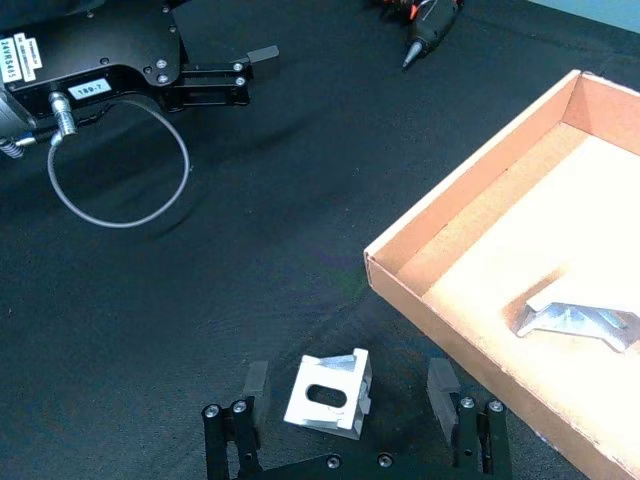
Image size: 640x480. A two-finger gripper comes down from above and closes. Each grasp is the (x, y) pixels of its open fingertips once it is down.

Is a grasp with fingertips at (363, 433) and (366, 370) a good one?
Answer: No

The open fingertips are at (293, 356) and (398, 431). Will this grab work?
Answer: Yes

